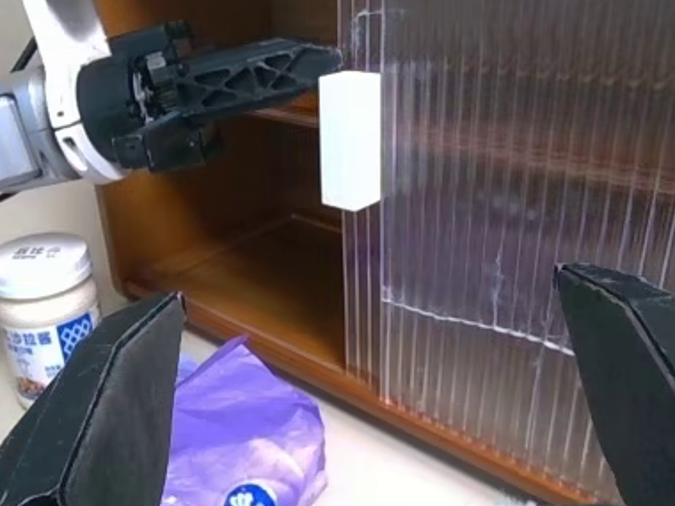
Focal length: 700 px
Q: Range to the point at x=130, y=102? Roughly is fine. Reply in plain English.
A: The point at x=130, y=102 sits about 0.29 m away.
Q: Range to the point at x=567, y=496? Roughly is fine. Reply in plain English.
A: The point at x=567, y=496 sits about 0.29 m away.
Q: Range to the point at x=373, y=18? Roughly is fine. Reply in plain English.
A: The point at x=373, y=18 sits about 0.28 m away.
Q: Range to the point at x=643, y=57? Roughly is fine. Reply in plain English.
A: The point at x=643, y=57 sits about 0.22 m away.
